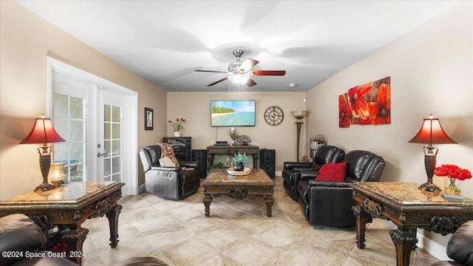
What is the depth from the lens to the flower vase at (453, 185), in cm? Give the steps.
Opposite edges: (449, 176), (449, 194)
True size across the view ≈ 14.6 cm
Size in the image = 194 − 176 = 18 px
Focal length ≈ 200 px
Distance = focal length × true size ÷ size in the image = 200 × 14.6 ÷ 18 = 162.2 cm
